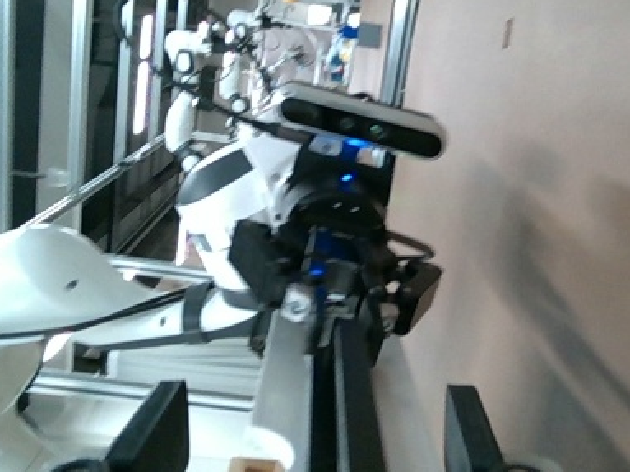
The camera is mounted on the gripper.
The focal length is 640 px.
[request] what is distance between the surface at (308, 163) and the bar at (357, 443)
[reply] about 19.7 cm
[request] Is the surface at (476, 33) nearer to the camera than the bar at (357, 443), or the other way round?
[reply] the bar at (357, 443)
[request] Estimate the camera's range to the surface at (308, 163).
[reply] about 34.5 cm
[request] Estimate the distance between the camera and the surface at (380, 189).
[reply] about 34.9 cm
[request] Please give distance of the surface at (129, 341) from the surface at (481, 237).
[reply] about 33.2 cm
